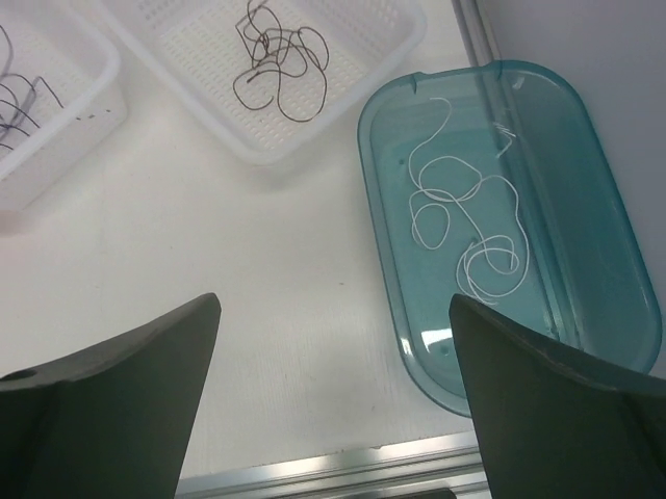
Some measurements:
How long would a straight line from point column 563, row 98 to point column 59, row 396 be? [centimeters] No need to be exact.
57

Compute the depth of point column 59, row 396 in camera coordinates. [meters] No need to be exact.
0.06

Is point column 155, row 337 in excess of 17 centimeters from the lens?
no

